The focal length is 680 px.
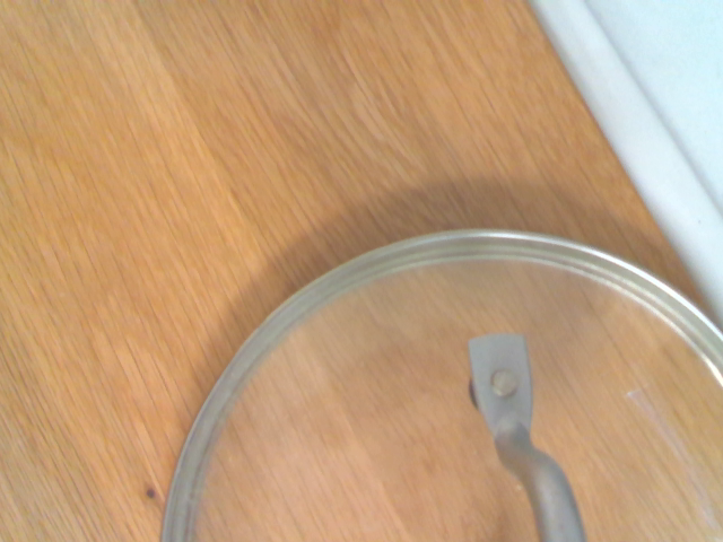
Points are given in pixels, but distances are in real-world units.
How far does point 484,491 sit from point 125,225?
0.395 feet

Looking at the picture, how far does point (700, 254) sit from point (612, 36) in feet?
0.238

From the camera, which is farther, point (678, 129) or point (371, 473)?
point (678, 129)

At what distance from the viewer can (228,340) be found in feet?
0.607

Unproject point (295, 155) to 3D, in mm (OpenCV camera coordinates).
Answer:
(-19, -31, 193)

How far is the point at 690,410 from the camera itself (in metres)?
0.191

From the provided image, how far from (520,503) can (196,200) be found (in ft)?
0.394

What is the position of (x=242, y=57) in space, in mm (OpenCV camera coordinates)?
(-34, -59, 196)

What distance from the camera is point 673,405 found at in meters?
0.191

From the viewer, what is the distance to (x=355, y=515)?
181 mm

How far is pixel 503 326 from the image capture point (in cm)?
18.9

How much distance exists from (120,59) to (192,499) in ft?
0.399

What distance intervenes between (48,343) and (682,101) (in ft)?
0.647

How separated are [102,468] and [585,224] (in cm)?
14.6

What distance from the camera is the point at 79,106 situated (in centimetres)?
19.1

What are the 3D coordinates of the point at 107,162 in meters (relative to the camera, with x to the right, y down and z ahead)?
(-0.070, -0.028, 0.189)

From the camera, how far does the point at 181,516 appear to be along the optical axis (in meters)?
0.176

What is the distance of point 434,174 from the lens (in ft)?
0.641

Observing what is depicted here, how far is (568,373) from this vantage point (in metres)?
0.190
